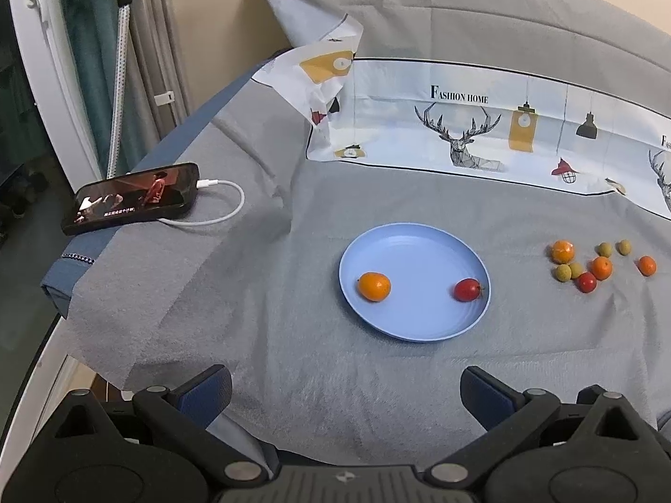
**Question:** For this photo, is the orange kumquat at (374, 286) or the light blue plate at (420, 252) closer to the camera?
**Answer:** the orange kumquat

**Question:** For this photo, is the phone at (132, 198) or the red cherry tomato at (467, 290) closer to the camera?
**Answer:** the phone

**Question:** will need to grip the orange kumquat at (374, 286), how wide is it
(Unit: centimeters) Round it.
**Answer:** ~4 cm

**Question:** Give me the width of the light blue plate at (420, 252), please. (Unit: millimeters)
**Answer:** ~188 mm

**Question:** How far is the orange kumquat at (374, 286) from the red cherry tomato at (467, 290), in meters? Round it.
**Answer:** ~0.11 m

